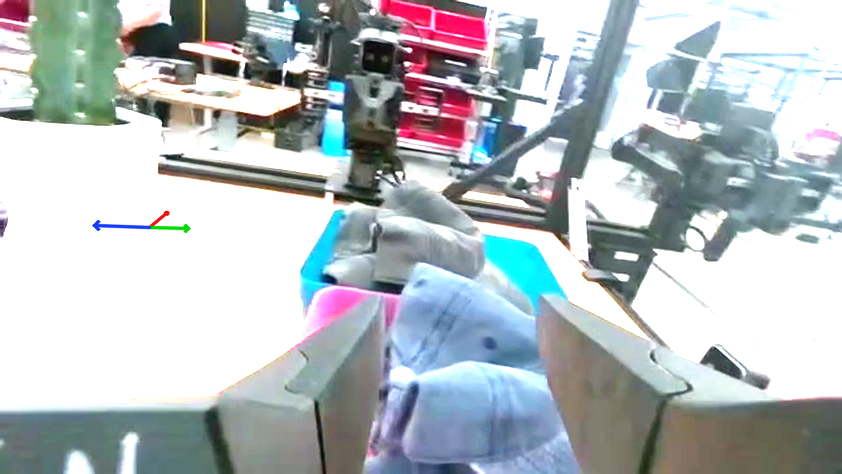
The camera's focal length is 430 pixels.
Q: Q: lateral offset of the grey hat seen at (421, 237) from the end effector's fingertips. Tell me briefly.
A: Looks like 0.014 meters left.
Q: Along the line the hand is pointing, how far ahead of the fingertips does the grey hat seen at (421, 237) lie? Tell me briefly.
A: Something like 0.250 meters.
